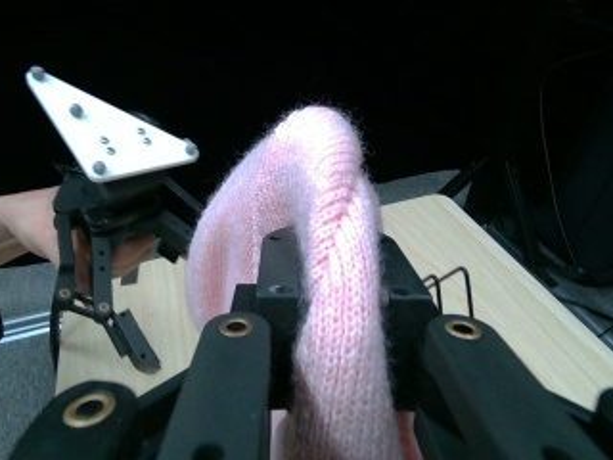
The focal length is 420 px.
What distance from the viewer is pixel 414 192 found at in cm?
169.3

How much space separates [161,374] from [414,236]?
400mm

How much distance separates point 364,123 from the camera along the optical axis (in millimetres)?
1372

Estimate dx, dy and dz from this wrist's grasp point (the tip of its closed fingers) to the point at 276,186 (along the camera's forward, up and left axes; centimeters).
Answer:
(-1.6, 1.7, 0.9)

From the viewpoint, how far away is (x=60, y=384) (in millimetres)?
441

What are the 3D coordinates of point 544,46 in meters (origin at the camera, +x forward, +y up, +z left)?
(1.245, 0.533, -0.693)

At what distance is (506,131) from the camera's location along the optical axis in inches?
56.17

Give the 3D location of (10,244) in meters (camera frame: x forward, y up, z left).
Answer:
(0.327, -0.012, 0.243)

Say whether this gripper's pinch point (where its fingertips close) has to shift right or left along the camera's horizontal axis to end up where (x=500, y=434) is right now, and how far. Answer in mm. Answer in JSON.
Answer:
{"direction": "right", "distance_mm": 20}

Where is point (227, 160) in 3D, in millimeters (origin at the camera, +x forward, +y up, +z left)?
(1243, 211, 240)

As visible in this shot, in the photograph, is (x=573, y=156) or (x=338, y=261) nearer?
(x=338, y=261)

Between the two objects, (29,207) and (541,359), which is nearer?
(29,207)

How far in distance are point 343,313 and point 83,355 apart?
49.6 centimetres

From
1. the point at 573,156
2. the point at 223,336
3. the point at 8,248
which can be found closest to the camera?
the point at 223,336

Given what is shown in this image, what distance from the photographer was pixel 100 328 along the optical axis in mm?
497

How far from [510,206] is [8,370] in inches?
69.40

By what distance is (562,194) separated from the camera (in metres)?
1.45

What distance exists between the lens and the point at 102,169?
0.22 m

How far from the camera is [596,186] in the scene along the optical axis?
4.373 ft

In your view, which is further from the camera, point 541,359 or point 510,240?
point 510,240

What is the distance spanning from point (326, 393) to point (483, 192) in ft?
5.49

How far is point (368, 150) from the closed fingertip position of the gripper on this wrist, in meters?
1.37

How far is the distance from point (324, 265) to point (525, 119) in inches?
61.22

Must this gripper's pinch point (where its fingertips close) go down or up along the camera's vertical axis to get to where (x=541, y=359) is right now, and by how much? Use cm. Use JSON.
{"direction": "down", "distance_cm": 13.8}

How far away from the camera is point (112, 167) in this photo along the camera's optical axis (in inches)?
8.75

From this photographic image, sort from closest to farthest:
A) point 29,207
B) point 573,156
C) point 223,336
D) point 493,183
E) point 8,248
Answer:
point 223,336
point 29,207
point 8,248
point 573,156
point 493,183
